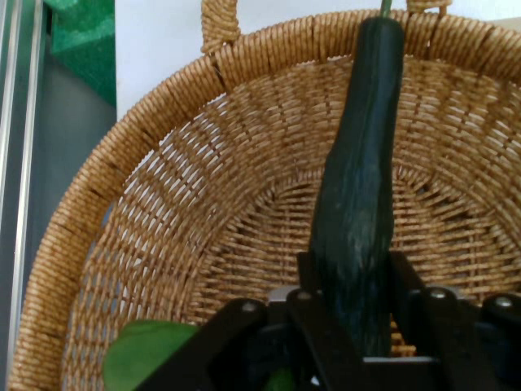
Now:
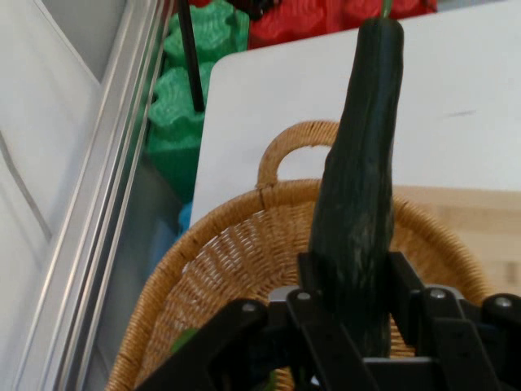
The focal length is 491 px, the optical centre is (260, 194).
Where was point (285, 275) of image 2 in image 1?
[277, 196]
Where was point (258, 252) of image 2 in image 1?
[228, 164]
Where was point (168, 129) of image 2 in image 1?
[75, 13]
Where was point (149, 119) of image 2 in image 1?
[46, 3]
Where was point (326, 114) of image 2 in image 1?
out of view
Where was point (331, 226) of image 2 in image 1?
moved
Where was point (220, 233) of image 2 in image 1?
[157, 144]
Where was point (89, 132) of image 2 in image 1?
out of view
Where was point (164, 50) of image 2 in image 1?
out of view
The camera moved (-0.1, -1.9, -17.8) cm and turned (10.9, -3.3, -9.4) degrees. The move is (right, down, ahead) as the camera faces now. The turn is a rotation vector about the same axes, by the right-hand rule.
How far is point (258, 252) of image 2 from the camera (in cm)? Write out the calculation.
Match in image 1: (228, 164)
Lens distortion: small
Corrected for the turn = (228, 164) rotated by (-10.9, 3.3, 9.4) degrees = (254, 255)
Parallax in x = 254 − 258 = -4 px, too small to triangulate
Estimated depth ≈ 45.0 cm
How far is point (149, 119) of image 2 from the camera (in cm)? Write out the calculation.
Match in image 1: (46, 3)
Lens distortion: small
Corrected for the turn = (46, 3) rotated by (-10.9, 3.3, 9.4) degrees = (114, 80)
Parallax in y = 80 − 119 = -39 px
Pixels from centre = 80 − 194 = -114 px
Depth = (focal length × move down − pixels from centre × move ahead) / parallax = (491 × (-1.9) − (-114) × (-17.8)) / (-39) = (-932.9 − 2029.2) / (-39) = -2962.1 / (-39) = 76.0 cm
